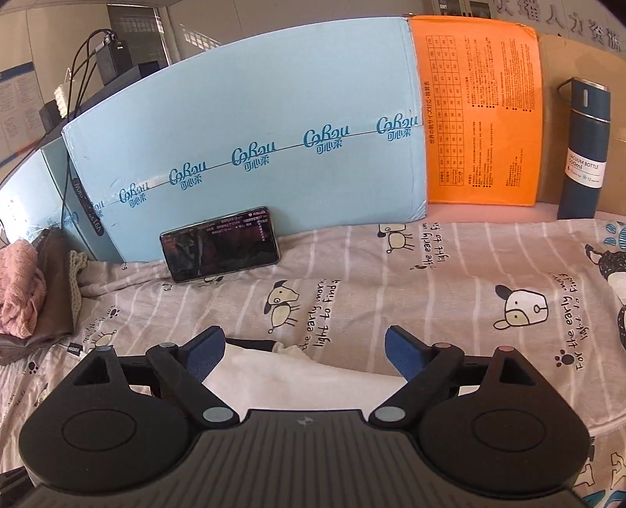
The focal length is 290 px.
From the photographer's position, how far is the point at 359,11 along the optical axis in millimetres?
2639

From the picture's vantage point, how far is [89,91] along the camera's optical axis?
33.1 cm

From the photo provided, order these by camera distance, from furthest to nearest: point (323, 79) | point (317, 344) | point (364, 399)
1. point (323, 79)
2. point (317, 344)
3. point (364, 399)

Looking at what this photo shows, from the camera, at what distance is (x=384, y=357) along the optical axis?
22.7 centimetres

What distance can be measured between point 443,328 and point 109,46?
0.562 meters

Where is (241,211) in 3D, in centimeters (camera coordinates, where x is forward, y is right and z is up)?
(37.3, -7.9, 6.4)

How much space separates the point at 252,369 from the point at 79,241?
423mm

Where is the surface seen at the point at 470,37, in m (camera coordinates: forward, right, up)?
(0.253, 0.223, 0.297)

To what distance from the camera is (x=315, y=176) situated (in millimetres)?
351

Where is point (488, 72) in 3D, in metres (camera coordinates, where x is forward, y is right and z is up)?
(0.274, 0.253, 0.256)

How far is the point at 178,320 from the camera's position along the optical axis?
32.0 centimetres

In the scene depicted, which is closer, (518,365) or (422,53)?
(518,365)

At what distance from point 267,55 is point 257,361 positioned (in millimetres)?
312

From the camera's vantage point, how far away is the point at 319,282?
30.5 cm

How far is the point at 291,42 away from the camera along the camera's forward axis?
25.4 centimetres

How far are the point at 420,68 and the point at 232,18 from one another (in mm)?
4095

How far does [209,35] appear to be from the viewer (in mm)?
3016

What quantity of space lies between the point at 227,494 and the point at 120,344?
0.359 metres

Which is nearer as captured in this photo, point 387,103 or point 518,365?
point 518,365

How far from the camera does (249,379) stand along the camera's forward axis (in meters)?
0.224

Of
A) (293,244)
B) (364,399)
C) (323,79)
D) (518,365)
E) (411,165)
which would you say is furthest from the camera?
(293,244)

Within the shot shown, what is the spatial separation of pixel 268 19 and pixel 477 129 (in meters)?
3.965
